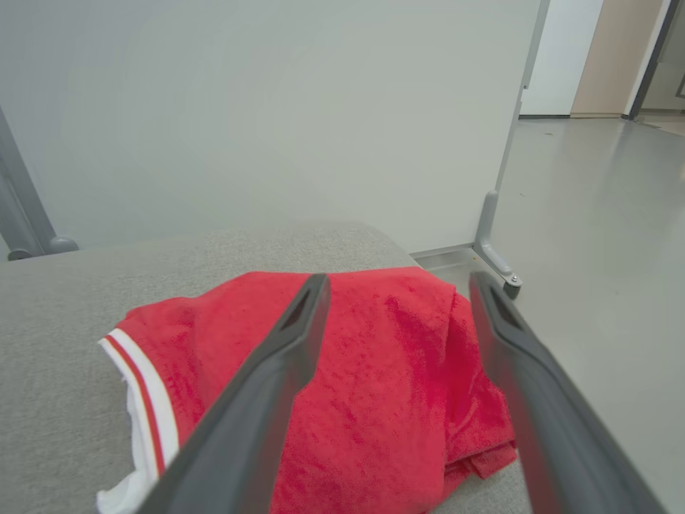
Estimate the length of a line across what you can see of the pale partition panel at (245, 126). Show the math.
Real span ≈ 97.0 cm
Edges: (10, 126), (508, 126)
Span in the image = 508 - 10 = 498 px
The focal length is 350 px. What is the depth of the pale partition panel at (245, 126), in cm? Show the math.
Distance from the camera = focal length * real span / span in the image = 350 * 97.0 / 498 = 68.2 cm
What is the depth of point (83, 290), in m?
0.303
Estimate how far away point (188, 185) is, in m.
0.668
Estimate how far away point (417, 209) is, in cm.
92.4
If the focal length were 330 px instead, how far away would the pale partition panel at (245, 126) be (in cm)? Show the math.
Distance from the camera = focal length * real span / span in the image = 330 * 97.0 / 498 = 64.3 cm
